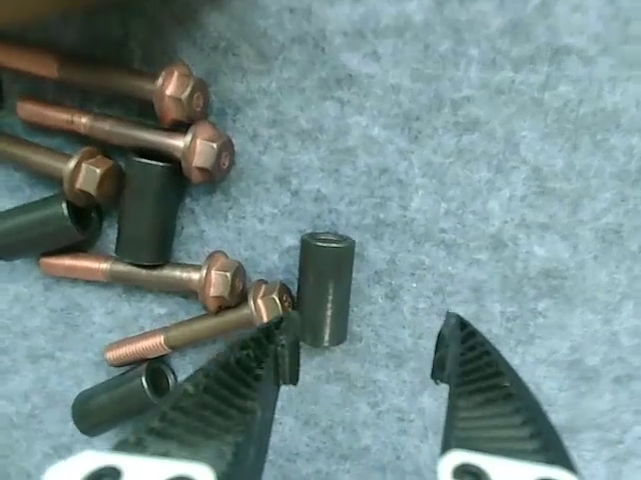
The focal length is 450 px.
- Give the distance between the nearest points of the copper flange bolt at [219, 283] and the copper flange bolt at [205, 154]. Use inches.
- 0.9 inches.
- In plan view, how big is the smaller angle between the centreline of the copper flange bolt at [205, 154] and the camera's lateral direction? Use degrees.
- 7 deg.
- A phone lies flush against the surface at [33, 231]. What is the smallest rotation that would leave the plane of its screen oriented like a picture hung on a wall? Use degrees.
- 85 deg.
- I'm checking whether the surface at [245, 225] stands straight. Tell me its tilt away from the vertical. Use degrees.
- 90 deg.
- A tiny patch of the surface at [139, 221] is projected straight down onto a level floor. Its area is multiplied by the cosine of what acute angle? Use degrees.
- 9 deg.
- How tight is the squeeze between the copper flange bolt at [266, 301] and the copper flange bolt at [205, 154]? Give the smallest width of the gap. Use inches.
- 1.4 inches.
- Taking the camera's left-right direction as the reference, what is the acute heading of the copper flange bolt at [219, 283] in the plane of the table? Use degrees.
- 4 deg.
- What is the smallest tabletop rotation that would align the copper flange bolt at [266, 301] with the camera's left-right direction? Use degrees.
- 26 deg.
